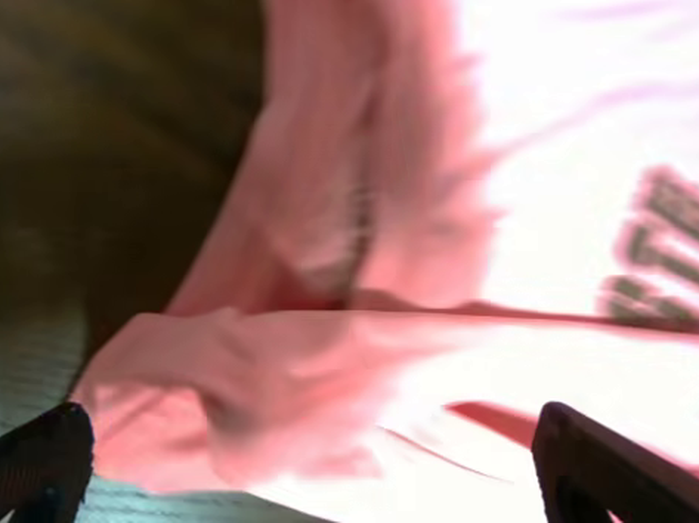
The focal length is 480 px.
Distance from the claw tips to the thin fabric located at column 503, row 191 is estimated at 0.111 metres.
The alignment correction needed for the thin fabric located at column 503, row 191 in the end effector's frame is 0.068 metres to the right and 0.021 metres up.
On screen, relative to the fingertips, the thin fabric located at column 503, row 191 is higher.
